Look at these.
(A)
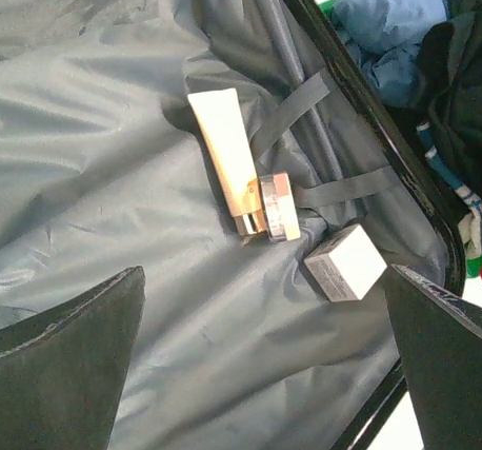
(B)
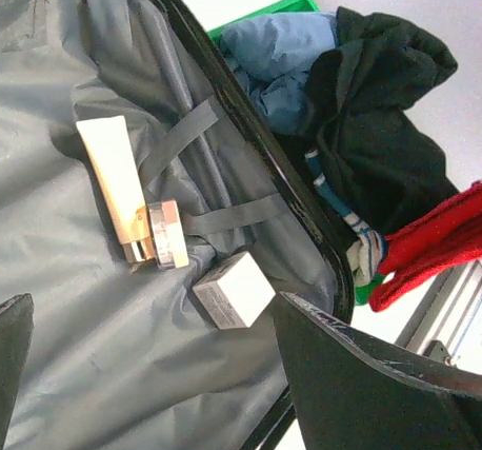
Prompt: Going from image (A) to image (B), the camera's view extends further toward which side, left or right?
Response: right

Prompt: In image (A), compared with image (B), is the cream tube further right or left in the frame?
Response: right

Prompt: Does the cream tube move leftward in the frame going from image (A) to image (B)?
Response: yes

